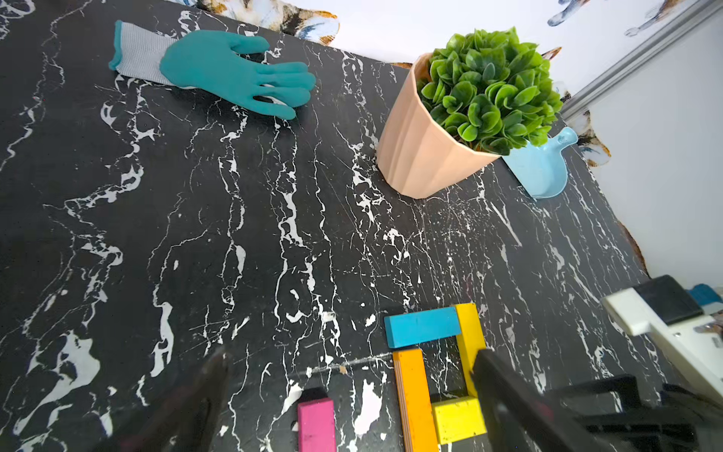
fingertips—the teal block at (412, 328) distance? Answer in a sentence. The teal block at (412, 328) lies roughly 19.6 cm from the fingertips.
Closer to the TCP: the pink block at (317, 432) or the yellow block at (458, 413)? Answer in a sentence. Of the yellow block at (458, 413) and the pink block at (317, 432), the fingertips are closer to the pink block.
Should you shift left or right to be lined up with the orange block at (412, 390)? Answer in a sentence. In the photo, the orange block at (412, 390) is found to the right of the gripper.
Please report the distance between the lens and the orange block at (412, 390). Answer in a sentence. The orange block at (412, 390) has a depth from the camera of 24.8 cm.
